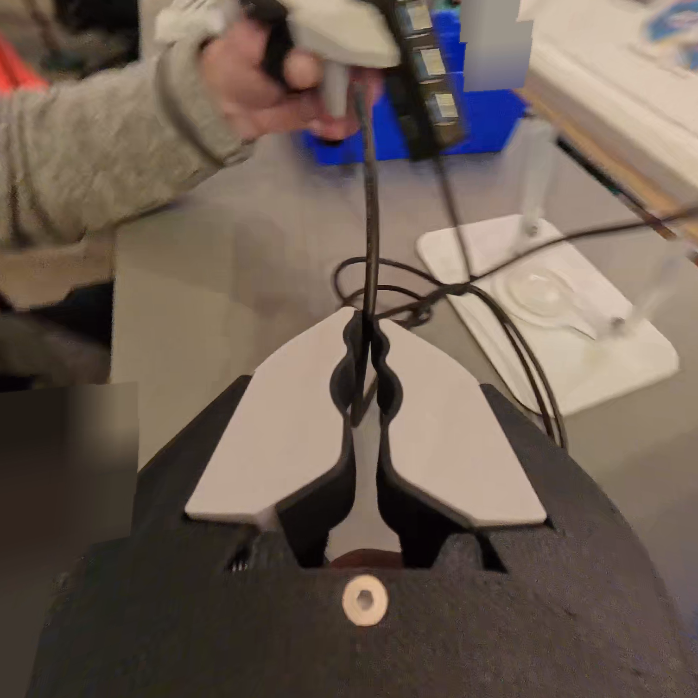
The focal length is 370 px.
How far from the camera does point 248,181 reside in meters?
0.438

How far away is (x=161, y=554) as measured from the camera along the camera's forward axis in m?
0.061

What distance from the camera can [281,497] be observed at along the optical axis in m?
0.069

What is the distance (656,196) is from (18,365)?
0.462 metres

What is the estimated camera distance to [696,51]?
0.185 m

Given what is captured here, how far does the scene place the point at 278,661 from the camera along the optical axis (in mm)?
46

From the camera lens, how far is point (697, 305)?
355mm

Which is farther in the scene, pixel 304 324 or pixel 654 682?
pixel 304 324

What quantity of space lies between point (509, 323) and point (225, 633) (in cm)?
32.4

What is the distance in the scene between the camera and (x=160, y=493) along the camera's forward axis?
0.070 m

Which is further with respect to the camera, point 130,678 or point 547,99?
point 547,99

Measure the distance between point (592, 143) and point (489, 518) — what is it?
24.5 centimetres

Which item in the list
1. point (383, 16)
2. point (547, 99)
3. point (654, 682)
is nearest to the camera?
point (654, 682)

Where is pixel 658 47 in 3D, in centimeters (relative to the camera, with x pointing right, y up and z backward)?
(17.5, 17.1, -19.8)

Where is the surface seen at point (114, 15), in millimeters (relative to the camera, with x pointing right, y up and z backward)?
(-1037, 1487, -1667)

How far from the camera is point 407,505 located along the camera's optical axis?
0.232 feet

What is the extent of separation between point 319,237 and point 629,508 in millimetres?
346
